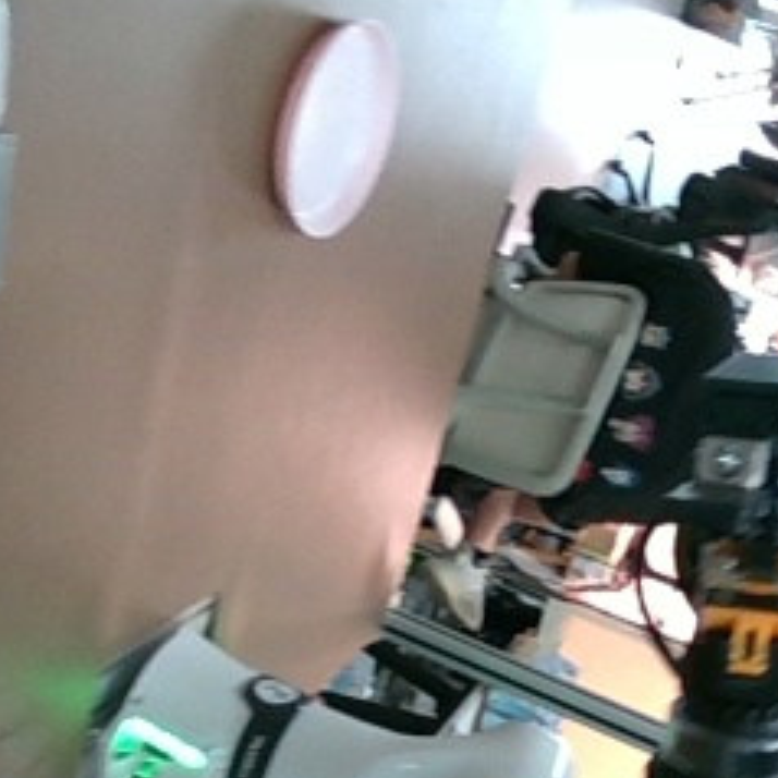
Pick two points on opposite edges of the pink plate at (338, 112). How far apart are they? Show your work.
Actual span ≈ 18.0 cm
Edges: (302, 229), (371, 21)
Apparent span = √((371 - 302)² + (229 - 21)²) = 219 px
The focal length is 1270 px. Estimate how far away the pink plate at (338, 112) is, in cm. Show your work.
Depth = focal length × actual span / apparent span = 1270 × 18.0 / 219 = 104.4 cm
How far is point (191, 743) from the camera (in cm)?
110.3
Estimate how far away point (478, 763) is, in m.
1.071
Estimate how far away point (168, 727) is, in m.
1.105
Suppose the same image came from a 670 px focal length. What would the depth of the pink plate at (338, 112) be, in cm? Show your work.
Depth = focal length × actual span / apparent span = 670 × 18.0 / 219 = 55.1 cm
